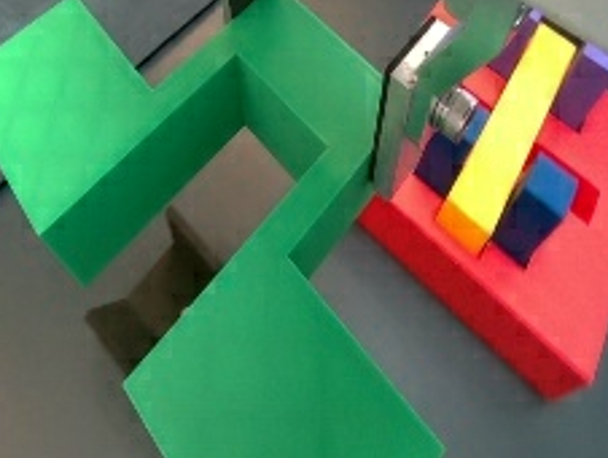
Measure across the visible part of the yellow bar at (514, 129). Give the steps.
True span ≈ 19.9 cm
Endpoints: (457, 238), (563, 38)
Span in pixels = √((563 − 457)² + (238 − 38)²) = 226 px
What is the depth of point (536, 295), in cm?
31.9
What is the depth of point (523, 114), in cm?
35.5
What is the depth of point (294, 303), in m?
0.11
